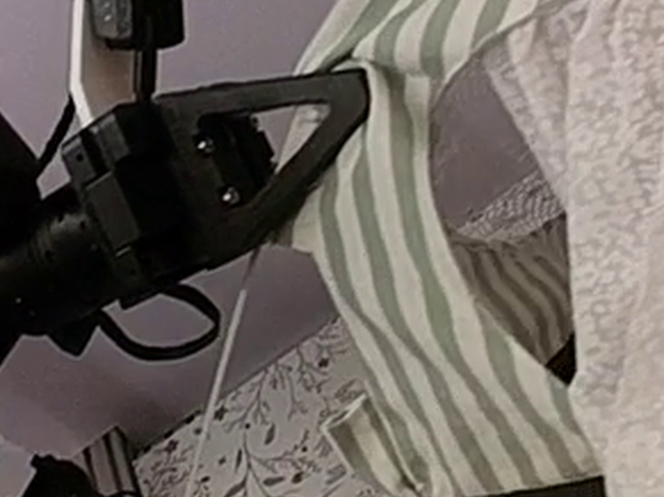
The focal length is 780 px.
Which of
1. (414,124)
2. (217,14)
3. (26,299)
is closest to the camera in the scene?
(414,124)

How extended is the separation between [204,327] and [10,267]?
55.0 centimetres

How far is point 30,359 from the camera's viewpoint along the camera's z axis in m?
0.810

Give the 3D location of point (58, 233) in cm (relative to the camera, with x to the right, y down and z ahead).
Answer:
(-11.3, -0.5, 30.8)

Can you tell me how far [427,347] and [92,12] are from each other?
181mm

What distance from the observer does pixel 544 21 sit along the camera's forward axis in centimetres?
21.5

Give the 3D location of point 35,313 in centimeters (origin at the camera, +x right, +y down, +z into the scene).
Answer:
(-13.1, 3.0, 32.8)

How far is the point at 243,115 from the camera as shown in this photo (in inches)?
10.99

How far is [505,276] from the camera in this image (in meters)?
0.256

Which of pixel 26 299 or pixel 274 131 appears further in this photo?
pixel 26 299

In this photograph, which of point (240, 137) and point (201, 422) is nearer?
point (240, 137)

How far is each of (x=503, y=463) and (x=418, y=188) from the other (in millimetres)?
105

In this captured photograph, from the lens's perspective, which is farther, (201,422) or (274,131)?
(201,422)

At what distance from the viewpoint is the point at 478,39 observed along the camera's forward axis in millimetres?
231

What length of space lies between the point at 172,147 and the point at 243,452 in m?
0.515

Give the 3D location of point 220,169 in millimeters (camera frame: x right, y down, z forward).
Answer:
(-40, -28, 278)

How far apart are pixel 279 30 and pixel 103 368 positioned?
16.47 inches

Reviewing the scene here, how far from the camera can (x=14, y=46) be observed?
686 mm

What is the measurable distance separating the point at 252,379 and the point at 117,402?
0.523ft

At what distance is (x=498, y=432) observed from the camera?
0.872 ft

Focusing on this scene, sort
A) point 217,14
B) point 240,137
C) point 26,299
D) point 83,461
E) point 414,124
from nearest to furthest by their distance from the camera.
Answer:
point 414,124 → point 240,137 → point 26,299 → point 217,14 → point 83,461

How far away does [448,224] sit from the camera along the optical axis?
0.835ft

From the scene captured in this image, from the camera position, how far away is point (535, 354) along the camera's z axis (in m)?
0.250
